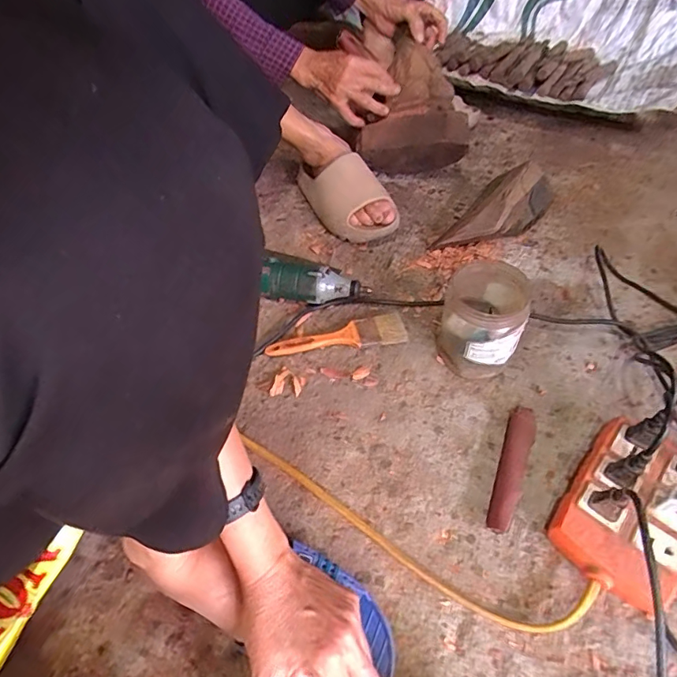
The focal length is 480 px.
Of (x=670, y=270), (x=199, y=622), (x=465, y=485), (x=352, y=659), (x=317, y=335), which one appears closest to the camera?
(x=352, y=659)

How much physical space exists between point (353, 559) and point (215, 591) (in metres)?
0.137

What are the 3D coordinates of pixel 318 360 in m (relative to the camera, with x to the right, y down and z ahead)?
(-0.026, 0.029, 0.615)

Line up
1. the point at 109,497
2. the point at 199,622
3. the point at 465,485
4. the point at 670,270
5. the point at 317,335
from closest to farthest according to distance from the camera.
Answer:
the point at 109,497 < the point at 199,622 < the point at 465,485 < the point at 317,335 < the point at 670,270

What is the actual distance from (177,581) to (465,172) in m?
0.792

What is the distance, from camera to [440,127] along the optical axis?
76.5 cm

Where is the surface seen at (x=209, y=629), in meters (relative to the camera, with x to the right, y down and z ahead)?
(-0.115, 0.259, 0.425)

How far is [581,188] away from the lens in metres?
0.869

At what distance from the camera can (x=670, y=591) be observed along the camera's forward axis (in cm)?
41.9

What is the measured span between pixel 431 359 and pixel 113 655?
451 mm

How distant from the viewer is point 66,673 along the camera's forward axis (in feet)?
1.340

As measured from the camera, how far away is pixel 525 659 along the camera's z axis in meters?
0.414

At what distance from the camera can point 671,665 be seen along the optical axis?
0.411 m

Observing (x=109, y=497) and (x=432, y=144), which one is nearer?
(x=109, y=497)

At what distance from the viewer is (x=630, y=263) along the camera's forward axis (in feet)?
2.481

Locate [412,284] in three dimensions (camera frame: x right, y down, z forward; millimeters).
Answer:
(109, -80, 703)

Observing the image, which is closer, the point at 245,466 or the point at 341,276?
the point at 245,466

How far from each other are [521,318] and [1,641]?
21.39 inches

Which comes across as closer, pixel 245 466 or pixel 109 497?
pixel 109 497

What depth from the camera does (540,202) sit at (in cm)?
81.4

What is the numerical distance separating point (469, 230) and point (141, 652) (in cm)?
63.9

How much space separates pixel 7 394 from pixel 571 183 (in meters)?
0.960

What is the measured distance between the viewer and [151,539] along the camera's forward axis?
27.8 cm
